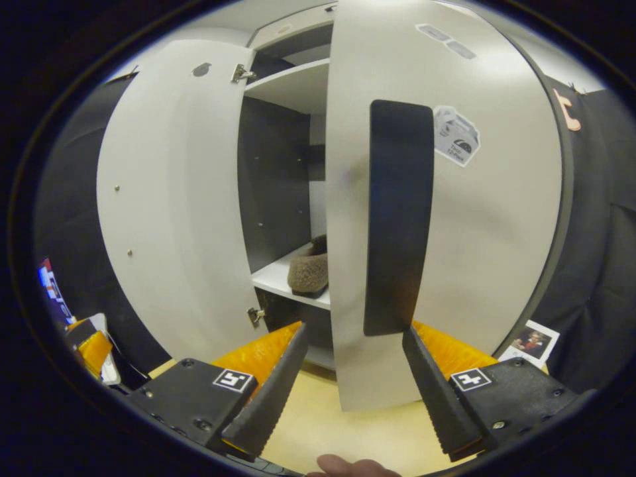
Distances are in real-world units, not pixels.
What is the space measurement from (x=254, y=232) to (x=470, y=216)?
39.3 centimetres

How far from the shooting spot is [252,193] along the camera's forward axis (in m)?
0.420

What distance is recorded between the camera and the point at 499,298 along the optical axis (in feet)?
0.552

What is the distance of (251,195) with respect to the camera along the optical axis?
419 millimetres

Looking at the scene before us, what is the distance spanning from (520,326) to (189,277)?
1.654ft

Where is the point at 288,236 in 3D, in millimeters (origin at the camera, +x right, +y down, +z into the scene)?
(-78, -5, 551)

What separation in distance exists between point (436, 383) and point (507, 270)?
184 millimetres

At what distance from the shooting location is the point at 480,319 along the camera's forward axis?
0.182 m

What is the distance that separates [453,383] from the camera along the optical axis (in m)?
0.052

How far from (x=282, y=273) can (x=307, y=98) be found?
0.459 meters

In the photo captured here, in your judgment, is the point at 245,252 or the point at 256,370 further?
the point at 245,252

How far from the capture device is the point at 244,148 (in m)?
0.374

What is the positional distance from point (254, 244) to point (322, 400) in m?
0.452

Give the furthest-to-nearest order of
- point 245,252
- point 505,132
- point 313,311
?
point 313,311 > point 245,252 > point 505,132

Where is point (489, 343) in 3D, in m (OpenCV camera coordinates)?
(0.234, 0.171, 0.189)

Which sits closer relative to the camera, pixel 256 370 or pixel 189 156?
pixel 256 370

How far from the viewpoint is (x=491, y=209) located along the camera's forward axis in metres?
0.147

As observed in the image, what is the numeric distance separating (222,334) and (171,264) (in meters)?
0.192

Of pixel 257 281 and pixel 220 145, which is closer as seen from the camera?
pixel 220 145

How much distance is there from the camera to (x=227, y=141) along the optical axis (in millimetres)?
328

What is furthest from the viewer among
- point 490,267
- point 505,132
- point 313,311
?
point 313,311

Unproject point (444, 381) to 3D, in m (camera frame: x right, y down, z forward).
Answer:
(0.049, 0.068, 0.057)

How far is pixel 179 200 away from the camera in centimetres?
27.1
